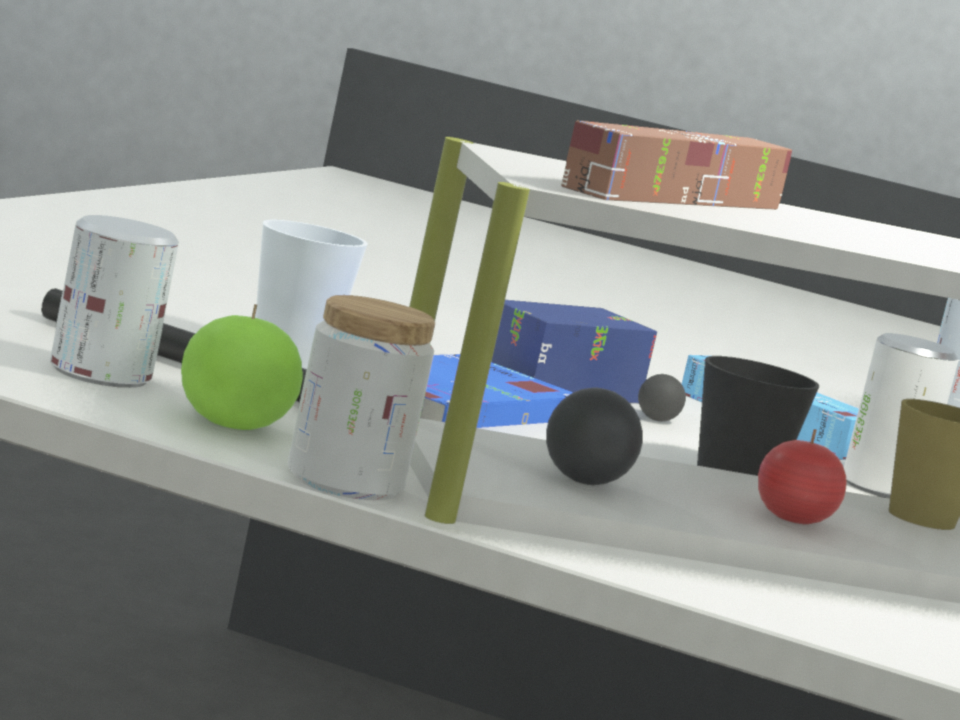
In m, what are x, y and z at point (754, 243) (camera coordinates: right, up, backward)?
(0.176, 0.075, -1.573)

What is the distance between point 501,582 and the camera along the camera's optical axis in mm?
1540

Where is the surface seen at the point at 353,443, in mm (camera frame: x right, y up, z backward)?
(-81, -53, -1566)

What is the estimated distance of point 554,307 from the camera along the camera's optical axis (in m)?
2.082

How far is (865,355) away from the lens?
103.22 inches

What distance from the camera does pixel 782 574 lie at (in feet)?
5.343

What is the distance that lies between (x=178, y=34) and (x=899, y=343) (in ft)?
8.481

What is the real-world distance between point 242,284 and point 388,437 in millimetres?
692

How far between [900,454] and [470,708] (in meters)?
1.525

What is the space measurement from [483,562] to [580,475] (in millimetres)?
143

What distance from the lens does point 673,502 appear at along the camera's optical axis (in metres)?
1.685

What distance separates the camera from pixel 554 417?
5.463 feet

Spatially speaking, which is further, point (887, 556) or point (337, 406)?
point (887, 556)

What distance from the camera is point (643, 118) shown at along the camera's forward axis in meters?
4.216

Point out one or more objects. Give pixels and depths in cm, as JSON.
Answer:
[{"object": "cup", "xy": [303, 276], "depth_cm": 189.3}, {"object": "box", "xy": [674, 167], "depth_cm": 161.6}]

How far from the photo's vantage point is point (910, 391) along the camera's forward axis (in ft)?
6.287

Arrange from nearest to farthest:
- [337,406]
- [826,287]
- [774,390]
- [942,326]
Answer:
[337,406] → [774,390] → [942,326] → [826,287]

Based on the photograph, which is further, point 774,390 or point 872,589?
point 774,390
